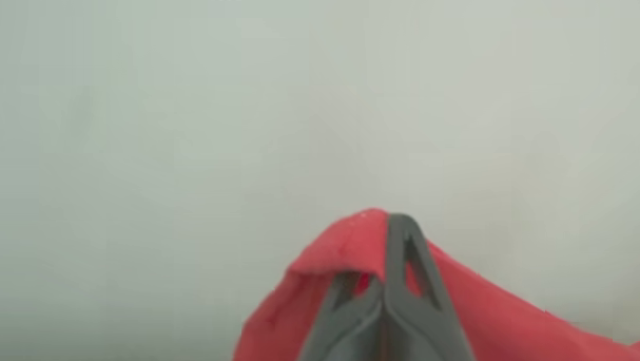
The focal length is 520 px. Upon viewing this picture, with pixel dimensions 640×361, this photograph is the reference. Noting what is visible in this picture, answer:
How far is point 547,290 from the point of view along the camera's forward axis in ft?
2.136

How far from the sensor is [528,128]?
528 millimetres

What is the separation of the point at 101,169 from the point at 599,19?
1.585 feet

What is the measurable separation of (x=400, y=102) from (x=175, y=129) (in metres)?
0.200

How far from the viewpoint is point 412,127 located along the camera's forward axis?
1.624 feet

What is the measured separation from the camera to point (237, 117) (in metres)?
0.445

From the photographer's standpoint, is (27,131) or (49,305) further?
(49,305)

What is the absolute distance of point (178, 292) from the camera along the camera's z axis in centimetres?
50.7

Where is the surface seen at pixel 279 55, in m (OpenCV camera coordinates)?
(-0.030, -0.102, 0.432)

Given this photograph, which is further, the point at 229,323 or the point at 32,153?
the point at 229,323

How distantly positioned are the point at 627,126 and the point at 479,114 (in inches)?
7.47

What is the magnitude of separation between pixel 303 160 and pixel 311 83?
0.072 metres

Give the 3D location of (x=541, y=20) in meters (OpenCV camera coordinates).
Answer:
(0.215, -0.155, 0.479)

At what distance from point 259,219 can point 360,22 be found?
200 millimetres

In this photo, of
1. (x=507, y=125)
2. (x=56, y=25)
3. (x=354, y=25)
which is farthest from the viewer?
(x=507, y=125)

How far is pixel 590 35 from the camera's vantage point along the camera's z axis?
49.6 cm

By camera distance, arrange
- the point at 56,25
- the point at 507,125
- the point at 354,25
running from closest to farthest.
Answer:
the point at 56,25
the point at 354,25
the point at 507,125

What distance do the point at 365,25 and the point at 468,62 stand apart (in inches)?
4.41

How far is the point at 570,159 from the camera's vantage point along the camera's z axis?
555 mm

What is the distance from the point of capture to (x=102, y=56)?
1.303ft

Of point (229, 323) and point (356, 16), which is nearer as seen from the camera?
point (356, 16)

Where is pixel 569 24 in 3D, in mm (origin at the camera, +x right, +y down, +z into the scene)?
(247, -154, 486)

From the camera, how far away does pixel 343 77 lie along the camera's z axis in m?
0.454
